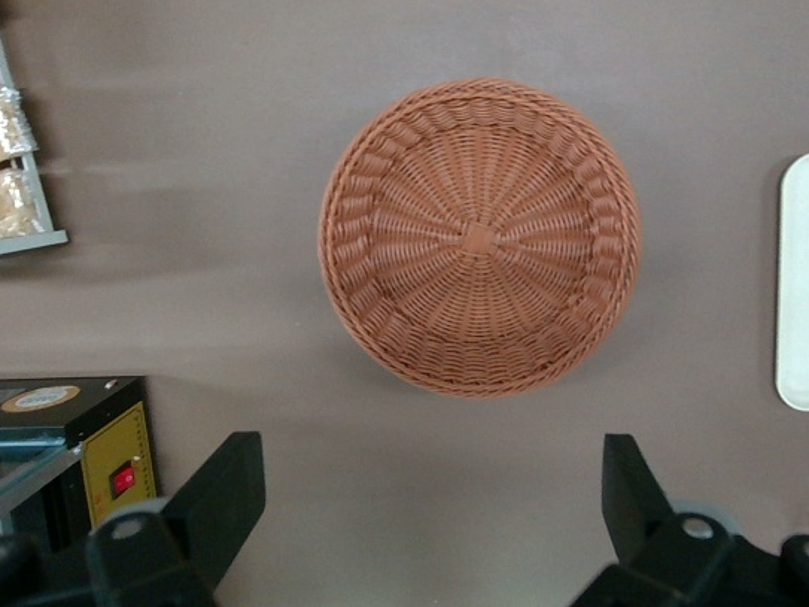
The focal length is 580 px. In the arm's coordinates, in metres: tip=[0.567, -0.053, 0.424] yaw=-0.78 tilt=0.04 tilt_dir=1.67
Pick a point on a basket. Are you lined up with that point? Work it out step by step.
Basket: at (481, 230)
Where the gripper would land: (478, 250)
Error right in the picture: about 0.004 m
Error up in the picture: about 0.020 m
Picture right, in the arm's axes = (cos(yaw), sin(yaw)) = (cos(-0.78), sin(-0.78)) = (0.711, -0.703)
Picture up, in the arm's axes = (-sin(yaw), cos(yaw)) = (0.703, 0.711)
Move = error right * picture right + error up * picture up = 0.004 * (0.711, -0.703) + 0.020 * (0.703, 0.711) = (0.017, 0.011) m
New position = tip + move = (0.567, -0.053) + (0.017, 0.011) = (0.584, -0.042) m
Length of the move = sqrt(0.017^2 + 0.011^2) = 0.02025 m
Lined up (within 0.02 m)? 0.02025 >= 0.02, so no
